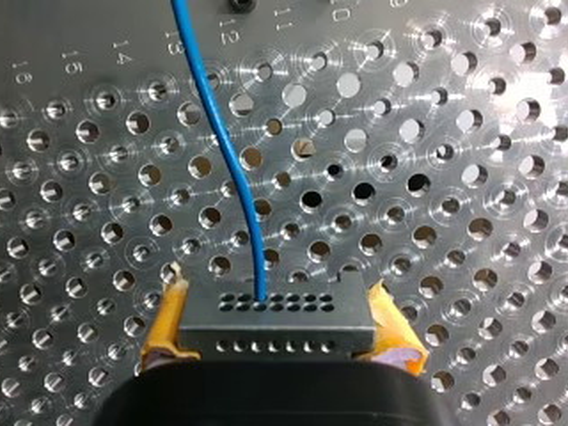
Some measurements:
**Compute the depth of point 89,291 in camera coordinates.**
The distance between the camera and point 89,291 comes out to 21.6 cm.

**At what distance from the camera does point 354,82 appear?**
The distance between the lens and point 354,82 is 19.6 cm.

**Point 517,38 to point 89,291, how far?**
Straight-line distance, point 517,38 to point 89,291: 18.7 cm.

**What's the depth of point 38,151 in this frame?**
The distance from the camera to point 38,151 is 20.6 cm.

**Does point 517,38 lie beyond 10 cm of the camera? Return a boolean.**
true

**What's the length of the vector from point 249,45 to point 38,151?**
The actual distance between point 249,45 and point 38,151 is close to 9.1 cm.

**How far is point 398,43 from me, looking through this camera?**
By my estimate, point 398,43 is 19.2 cm from the camera.

